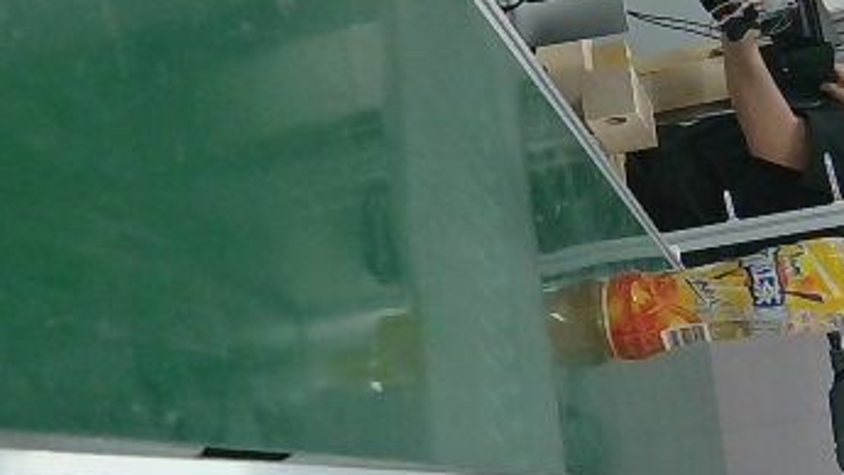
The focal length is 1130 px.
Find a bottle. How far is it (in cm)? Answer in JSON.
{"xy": [705, 299], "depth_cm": 86.1}
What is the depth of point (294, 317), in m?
0.32
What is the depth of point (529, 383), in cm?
57.1
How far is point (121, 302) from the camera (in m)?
0.24
